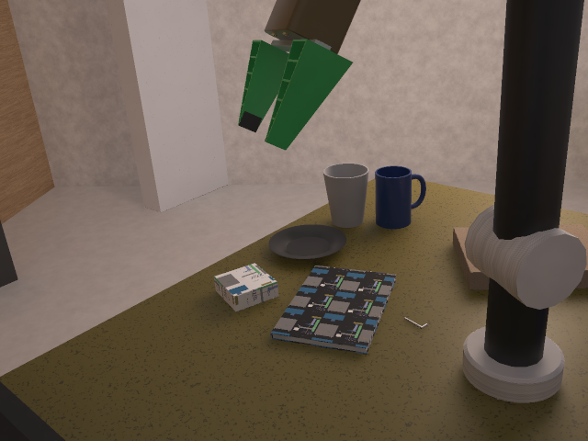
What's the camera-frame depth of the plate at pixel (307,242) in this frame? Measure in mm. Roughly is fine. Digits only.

1069

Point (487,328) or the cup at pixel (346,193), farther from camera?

cup at pixel (346,193)

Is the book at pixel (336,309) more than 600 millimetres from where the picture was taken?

yes

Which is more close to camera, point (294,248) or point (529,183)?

point (529,183)

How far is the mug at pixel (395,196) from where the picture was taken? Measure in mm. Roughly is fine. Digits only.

1075

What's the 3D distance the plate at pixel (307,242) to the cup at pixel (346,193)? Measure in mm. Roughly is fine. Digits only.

117

